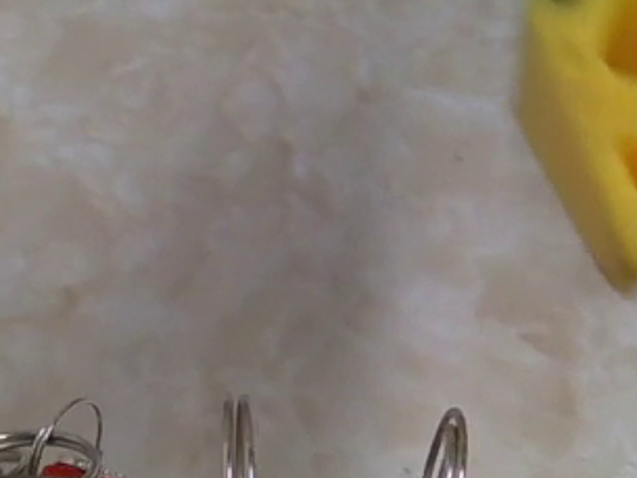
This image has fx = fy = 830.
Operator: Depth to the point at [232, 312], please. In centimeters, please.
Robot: 32.4 centimeters
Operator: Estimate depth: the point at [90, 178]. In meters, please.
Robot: 0.375 meters
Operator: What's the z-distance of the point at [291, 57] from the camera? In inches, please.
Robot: 16.5 inches
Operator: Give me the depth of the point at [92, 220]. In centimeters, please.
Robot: 35.9 centimeters
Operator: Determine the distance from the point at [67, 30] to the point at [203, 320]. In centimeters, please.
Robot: 21.5 centimeters
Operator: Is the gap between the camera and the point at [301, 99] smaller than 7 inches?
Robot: no
